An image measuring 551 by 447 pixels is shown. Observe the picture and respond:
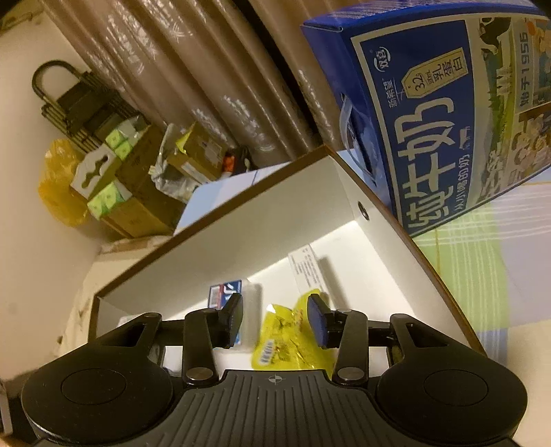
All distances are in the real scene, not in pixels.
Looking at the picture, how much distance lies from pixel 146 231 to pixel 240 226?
998 mm

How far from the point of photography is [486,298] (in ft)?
0.59

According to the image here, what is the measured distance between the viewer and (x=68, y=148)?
100.4 cm

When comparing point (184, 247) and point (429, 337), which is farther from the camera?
point (184, 247)

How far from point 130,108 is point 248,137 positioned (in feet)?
2.91

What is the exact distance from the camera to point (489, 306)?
0.17 meters

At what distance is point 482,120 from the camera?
141 millimetres

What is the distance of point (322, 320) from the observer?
0.10 meters

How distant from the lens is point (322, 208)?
272 millimetres

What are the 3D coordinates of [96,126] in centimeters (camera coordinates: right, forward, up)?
(-112.8, 123.0, 70.5)

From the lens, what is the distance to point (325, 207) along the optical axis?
27.3 centimetres

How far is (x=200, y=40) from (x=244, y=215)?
124.2 centimetres

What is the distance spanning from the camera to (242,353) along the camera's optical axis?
0.27 meters

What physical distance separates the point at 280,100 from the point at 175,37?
26.45 inches

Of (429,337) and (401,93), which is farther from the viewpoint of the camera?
(401,93)

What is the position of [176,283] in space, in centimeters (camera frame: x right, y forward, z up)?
(-12.1, 29.6, -5.6)

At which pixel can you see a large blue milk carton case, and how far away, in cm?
[448, 120], 14.3 cm

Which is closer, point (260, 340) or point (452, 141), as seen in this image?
point (452, 141)
